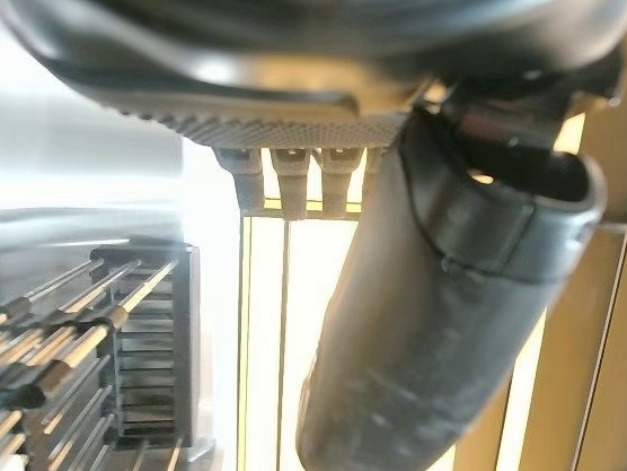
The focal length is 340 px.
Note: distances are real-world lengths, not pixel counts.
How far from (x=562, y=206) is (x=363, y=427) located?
5.2cm

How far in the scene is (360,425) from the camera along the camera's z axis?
0.065m

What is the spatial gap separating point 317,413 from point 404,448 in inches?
0.74

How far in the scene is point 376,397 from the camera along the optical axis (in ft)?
0.202

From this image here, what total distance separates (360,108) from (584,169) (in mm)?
39

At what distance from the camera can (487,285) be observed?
0.048 m

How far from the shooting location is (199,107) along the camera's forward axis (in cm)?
6.4

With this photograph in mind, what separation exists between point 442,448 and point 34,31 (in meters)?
0.094

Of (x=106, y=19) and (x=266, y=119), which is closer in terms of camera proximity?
(x=106, y=19)

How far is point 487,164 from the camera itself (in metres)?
0.056

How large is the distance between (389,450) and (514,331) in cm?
3.5

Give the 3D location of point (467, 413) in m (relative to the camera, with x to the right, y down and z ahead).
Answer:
(0.027, 0.031, 0.058)

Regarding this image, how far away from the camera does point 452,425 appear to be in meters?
0.059

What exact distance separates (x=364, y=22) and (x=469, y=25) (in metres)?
0.014

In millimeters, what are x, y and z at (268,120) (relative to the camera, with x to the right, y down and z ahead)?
(-9, -23, 70)

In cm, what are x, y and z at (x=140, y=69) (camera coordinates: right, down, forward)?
(-2.6, -2.5, 5.4)

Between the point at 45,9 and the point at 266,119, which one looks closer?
the point at 45,9

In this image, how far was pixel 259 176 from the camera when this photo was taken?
0.132m

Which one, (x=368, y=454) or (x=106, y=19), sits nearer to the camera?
(x=106, y=19)

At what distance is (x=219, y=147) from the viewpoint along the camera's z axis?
0.296ft

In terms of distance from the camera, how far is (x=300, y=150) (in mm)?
109
